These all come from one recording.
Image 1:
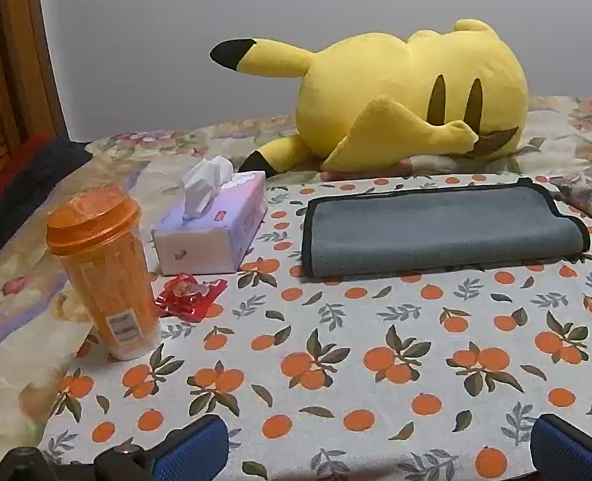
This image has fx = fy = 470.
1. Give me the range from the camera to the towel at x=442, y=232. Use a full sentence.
From the look of it, the towel at x=442, y=232 is 19.0 in from the camera.
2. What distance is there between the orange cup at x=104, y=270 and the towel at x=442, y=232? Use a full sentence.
The Euclidean distance from the orange cup at x=104, y=270 to the towel at x=442, y=232 measures 13.2 in.
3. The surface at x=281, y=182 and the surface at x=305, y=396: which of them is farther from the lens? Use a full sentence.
Of the pair the surface at x=281, y=182 and the surface at x=305, y=396, the one farther out is the surface at x=281, y=182.
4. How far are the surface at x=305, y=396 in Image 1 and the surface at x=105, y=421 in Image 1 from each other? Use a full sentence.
The direct distance between the surface at x=305, y=396 in Image 1 and the surface at x=105, y=421 in Image 1 works out to 6.4 in.
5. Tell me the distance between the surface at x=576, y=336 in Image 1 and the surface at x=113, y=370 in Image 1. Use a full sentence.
A straight line from the surface at x=576, y=336 in Image 1 to the surface at x=113, y=370 in Image 1 would be 15.5 in long.
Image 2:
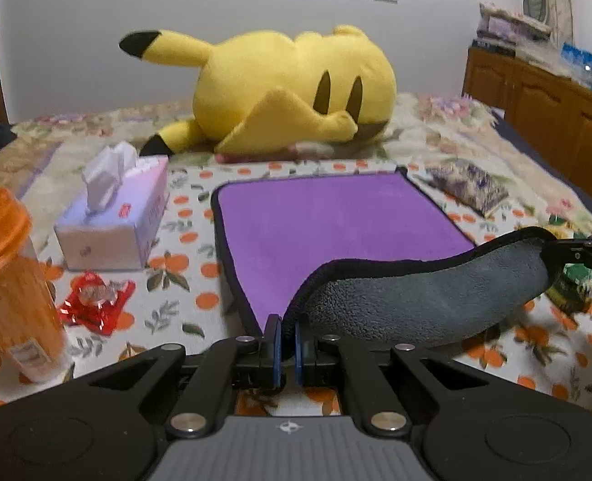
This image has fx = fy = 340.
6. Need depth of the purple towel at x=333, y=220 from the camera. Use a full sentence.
The distance between the lens and the purple towel at x=333, y=220 is 15.4 in.
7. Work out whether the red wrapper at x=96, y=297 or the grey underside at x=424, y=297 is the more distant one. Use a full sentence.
Between the grey underside at x=424, y=297 and the red wrapper at x=96, y=297, the one that lies farther from the camera is the red wrapper.
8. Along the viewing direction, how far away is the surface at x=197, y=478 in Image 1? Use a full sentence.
The estimated depth of the surface at x=197, y=478 in Image 1 from the camera is 4.6 in.
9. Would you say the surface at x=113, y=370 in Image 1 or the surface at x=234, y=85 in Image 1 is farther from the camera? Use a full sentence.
Ranking the surface at x=113, y=370 in Image 1 and the surface at x=234, y=85 in Image 1 by depth, the farther comes out as the surface at x=234, y=85 in Image 1.
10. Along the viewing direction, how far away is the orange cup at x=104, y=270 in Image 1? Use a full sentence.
The depth at the orange cup at x=104, y=270 in Image 1 is 13.7 in.
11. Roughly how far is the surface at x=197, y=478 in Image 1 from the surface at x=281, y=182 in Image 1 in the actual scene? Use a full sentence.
The actual distance between the surface at x=197, y=478 in Image 1 and the surface at x=281, y=182 in Image 1 is close to 25.8 in.
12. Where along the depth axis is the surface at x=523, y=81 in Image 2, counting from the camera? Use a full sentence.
Relative to the camera, the surface at x=523, y=81 in Image 2 sits at a depth of 48.3 in.
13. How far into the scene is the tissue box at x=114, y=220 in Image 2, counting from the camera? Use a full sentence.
Measured from the camera, the tissue box at x=114, y=220 in Image 2 is 10.8 in away.
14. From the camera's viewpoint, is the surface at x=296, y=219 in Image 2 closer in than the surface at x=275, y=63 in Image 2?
yes
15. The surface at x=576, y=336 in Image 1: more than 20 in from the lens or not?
no
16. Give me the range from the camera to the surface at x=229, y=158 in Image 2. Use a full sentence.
The distance between the camera and the surface at x=229, y=158 in Image 2 comes out to 21.8 in.
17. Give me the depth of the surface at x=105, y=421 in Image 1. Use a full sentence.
The surface at x=105, y=421 in Image 1 is at a depth of 12.9 in.
